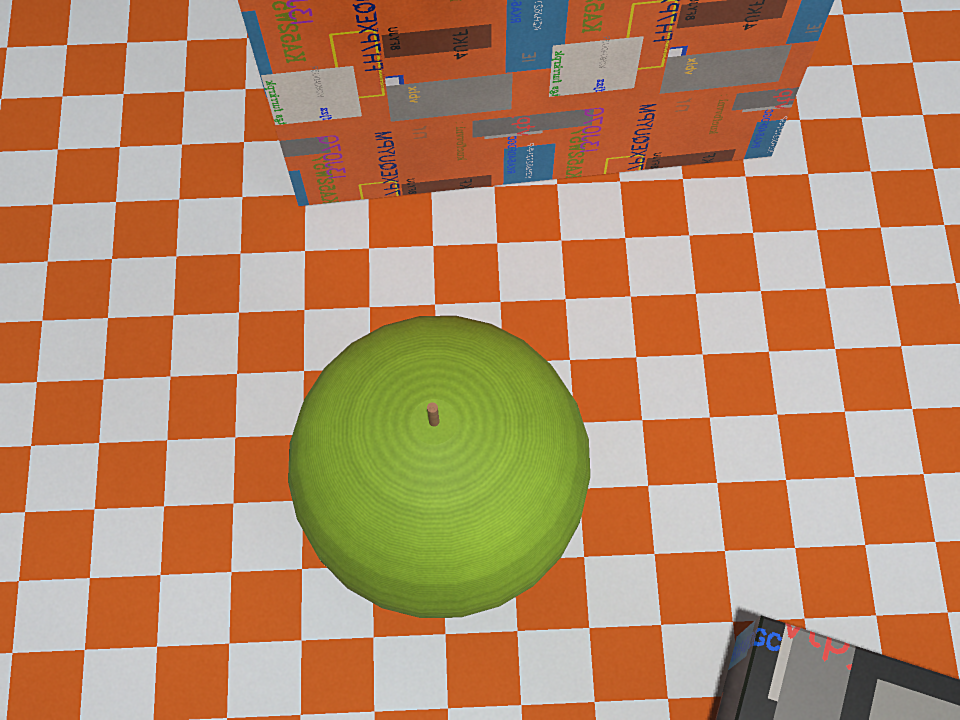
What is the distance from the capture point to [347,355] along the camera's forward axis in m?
0.322

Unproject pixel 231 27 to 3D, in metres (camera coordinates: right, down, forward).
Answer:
(-0.084, -0.112, 0.430)

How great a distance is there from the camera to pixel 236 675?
13.86 inches

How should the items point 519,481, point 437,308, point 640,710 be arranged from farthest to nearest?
1. point 437,308
2. point 640,710
3. point 519,481

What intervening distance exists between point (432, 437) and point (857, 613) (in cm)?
14.0

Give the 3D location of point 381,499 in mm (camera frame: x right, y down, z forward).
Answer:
(-23, 33, 300)

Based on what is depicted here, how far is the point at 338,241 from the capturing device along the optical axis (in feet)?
1.313

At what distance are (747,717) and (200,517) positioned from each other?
0.532 ft

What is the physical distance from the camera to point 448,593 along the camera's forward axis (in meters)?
0.309

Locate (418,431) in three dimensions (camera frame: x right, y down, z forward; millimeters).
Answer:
(-15, 17, 301)

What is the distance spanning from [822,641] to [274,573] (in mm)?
151

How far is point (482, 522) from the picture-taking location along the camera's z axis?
30.0 cm

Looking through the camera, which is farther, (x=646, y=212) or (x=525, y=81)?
(x=646, y=212)

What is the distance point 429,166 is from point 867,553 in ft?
0.565

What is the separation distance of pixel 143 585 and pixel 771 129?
232 mm

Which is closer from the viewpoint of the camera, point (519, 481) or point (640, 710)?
point (519, 481)

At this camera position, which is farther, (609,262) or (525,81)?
(609,262)

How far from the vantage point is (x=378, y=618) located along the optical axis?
1.173 feet

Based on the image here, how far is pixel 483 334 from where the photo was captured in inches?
12.64

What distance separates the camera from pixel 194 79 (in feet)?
1.386

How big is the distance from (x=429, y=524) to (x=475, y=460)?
0.018m

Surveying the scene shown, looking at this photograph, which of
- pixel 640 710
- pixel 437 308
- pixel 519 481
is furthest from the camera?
pixel 437 308

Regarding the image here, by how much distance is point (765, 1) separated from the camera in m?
0.332
